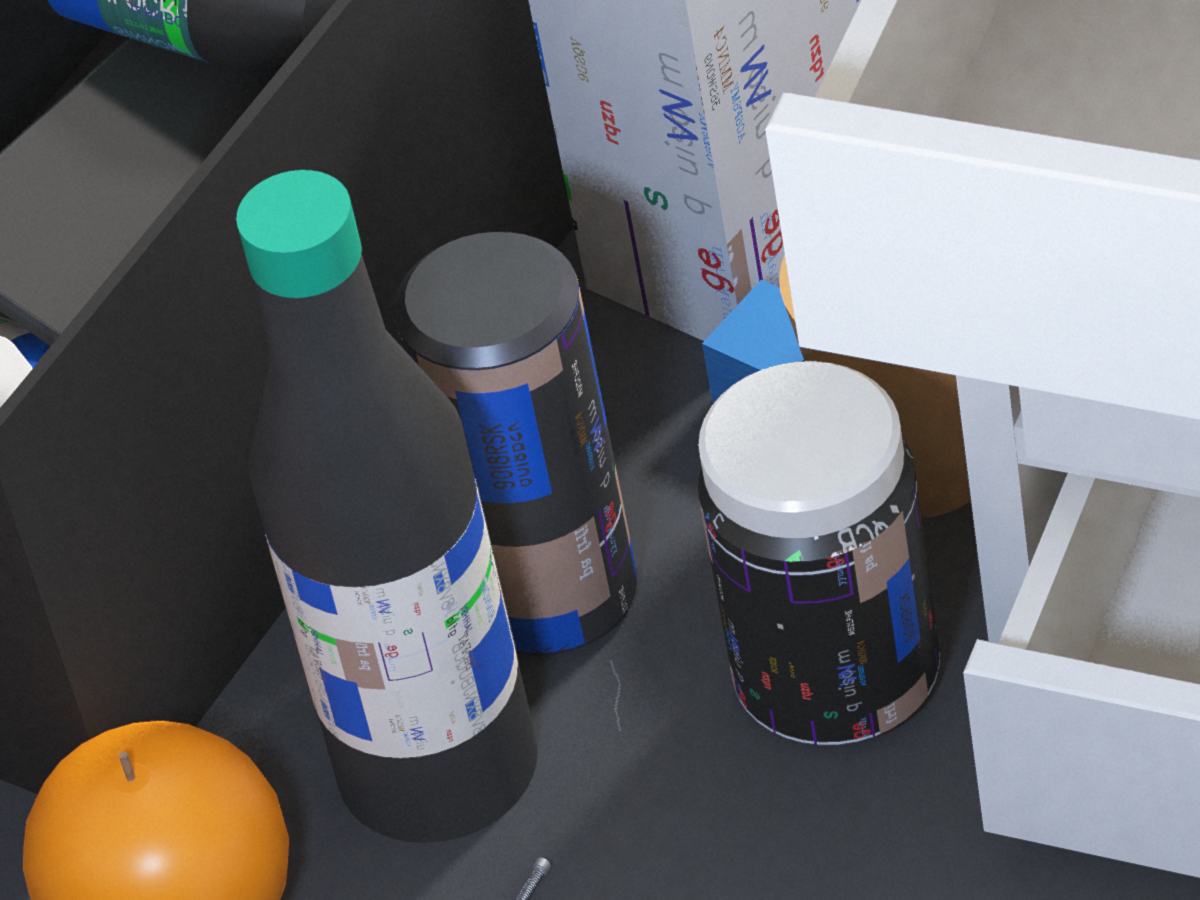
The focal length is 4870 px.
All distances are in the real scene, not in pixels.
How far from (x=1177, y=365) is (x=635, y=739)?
1.244 ft

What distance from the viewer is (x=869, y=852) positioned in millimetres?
1390

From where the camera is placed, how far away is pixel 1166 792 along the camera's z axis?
1.32 metres

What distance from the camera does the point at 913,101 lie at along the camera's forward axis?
3.750ft

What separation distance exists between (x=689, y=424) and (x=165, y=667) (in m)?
0.19

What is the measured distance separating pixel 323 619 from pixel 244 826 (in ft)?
0.21

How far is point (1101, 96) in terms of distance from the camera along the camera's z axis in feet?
3.83

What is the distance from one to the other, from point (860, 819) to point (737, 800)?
0.121 feet

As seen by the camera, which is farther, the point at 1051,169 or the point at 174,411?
the point at 174,411

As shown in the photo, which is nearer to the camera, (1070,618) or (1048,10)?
(1048,10)

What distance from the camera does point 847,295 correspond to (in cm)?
110.9

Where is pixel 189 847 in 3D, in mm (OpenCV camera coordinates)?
(-114, 110, 1347)

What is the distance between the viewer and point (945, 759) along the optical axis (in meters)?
1.41

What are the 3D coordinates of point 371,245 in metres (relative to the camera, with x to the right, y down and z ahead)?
(-0.069, -0.061, 1.463)

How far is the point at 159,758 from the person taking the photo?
4.464 feet

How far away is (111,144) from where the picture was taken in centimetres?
150.1

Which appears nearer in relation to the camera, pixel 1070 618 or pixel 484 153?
pixel 1070 618
